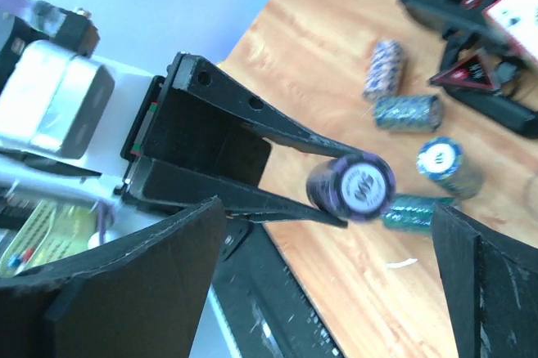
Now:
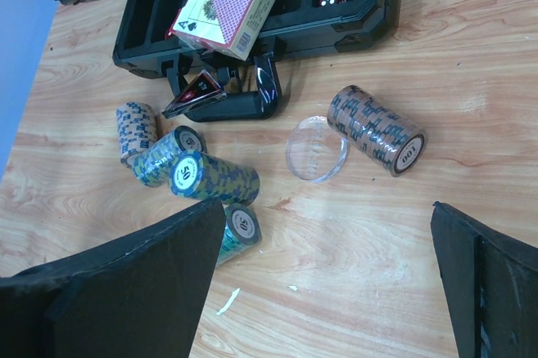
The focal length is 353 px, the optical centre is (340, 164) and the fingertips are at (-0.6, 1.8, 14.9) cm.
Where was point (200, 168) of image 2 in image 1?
[456, 164]
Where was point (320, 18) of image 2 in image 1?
out of view
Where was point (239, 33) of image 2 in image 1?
out of view
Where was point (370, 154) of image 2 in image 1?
out of view
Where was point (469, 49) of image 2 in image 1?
out of view
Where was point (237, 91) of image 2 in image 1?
[508, 93]
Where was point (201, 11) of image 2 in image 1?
[535, 10]
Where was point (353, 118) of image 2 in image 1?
out of view
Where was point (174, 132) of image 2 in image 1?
[429, 98]
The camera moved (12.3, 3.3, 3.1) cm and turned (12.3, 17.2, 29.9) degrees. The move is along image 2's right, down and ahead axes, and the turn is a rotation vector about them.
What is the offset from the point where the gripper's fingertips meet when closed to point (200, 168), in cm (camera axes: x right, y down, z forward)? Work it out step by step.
In image 1: (456, 164)
Lens distortion: small
With the camera's turn undone = (456, 164) rotated by (-12.3, -17.2, -29.9) degrees = (355, 207)
Parallax in x = 355 - 200 = 155 px
Pixels from centre = 355 - 340 = 15 px
Depth = (focal length * move right - pixels from centre * move ahead) / parallax = (353 * 12.3 - 15 * 3.1) / 155 = (4341.9 - 46.5) / 155 = 4295.4 / 155 = 27.7 cm
Right of the camera = (x - centre x) * depth / focal length = (200 - 340) * 27.7 / 353 = -11.0 cm
Down from the camera = (y - centre y) * depth / focal length = (168 - 164) * 27.7 / 353 = 0.3 cm
Offset = (right, down, depth) - fingertips = (-11.0, 0.3, 27.7) - (-0.6, 1.8, 14.9) = (-10.4, -1.5, 12.8) cm
Between the fingers? no
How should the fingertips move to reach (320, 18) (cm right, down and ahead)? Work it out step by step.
In image 1: out of view, so can't triangulate
Depth by eye ≈ 27.1 cm
Right of the camera = (x - centre x) * depth / focal length = (320 - 340) * 27.1 / 353 = -1.5 cm
Down from the camera = (y - centre y) * depth / focal length = (18 - 164) * 27.1 / 353 = -11.2 cm
Offset = (right, down, depth) - fingertips = (-1.5, -11.2, 27.1) - (-0.6, 1.8, 14.9) = (-0.9, -13.0, 12.2) cm
Between the fingers? no
